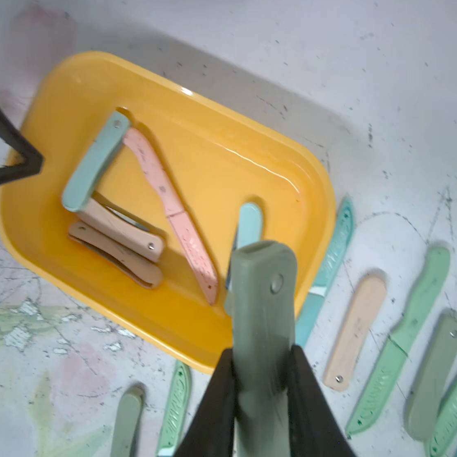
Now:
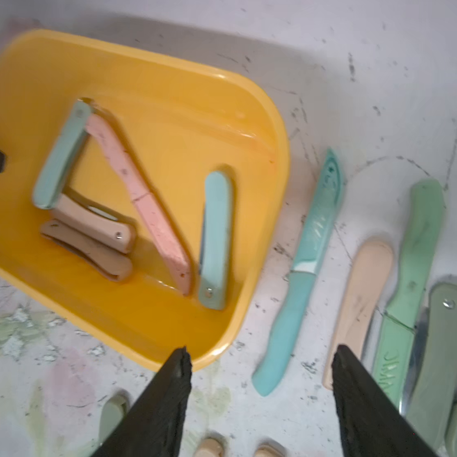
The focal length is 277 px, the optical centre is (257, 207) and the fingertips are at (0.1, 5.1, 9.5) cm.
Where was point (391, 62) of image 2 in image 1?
[400, 138]
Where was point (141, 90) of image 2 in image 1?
[184, 116]
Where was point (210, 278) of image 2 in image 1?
[237, 293]
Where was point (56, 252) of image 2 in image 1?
[87, 255]
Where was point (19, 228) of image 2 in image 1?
[47, 227]
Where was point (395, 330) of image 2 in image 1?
[394, 351]
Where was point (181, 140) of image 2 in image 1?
[218, 167]
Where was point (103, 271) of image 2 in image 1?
[136, 278]
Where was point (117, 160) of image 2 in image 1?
[155, 177]
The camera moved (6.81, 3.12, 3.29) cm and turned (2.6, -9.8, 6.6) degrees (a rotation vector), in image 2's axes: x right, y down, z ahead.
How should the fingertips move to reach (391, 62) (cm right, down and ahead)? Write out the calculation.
Match in image 1: (400, 138)
Lens distortion: small
Corrected for the turn = (400, 138) rotated by (-2.6, 9.8, -6.6) degrees = (455, 124)
Disparity in x = 455 - 391 = 64 px
Pixels from centre = 455 - 257 = 198 px
Depth = (focal length · move right - pixels from centre · move ahead) / disparity = (277 · 6.81 - 198 · 3.29) / 64 = (1886.37 - 651.42) / 64 = 1234.95 / 64 = 19.3 cm
Right of the camera ≈ 9.4 cm
Down from the camera ≈ -9.5 cm
From the fingertips = (right, down, depth) - fingertips = (9.4, -9.5, 19.3) - (0.1, 5.1, 9.5) = (9.3, -14.6, 9.8) cm
If I closed now, would that point be between the fingertips? no
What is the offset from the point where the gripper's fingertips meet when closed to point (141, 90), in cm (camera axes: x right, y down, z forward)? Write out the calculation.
Match in image 1: (184, 116)
Lens distortion: small
Corrected for the turn = (184, 116) rotated by (-2.6, 9.8, -6.6) degrees = (225, 138)
Disparity in x = 225 - 141 = 84 px
Pixels from centre = 225 - 257 = -32 px
Depth = (focal length · move right - pixels from centre · move ahead) / disparity = (277 · 6.81 - (-32) · 3.29) / 84 = (1886.37 - (-105.28)) / 84 = 1991.65 / 84 = 23.7 cm
Right of the camera ≈ -10.0 cm
Down from the camera ≈ -9.4 cm
From the fingertips = (right, down, depth) - fingertips = (-10.0, -9.4, 23.7) - (0.1, 5.1, 9.5) = (-10.1, -14.5, 14.2) cm
If I closed now, would that point be between the fingertips? no
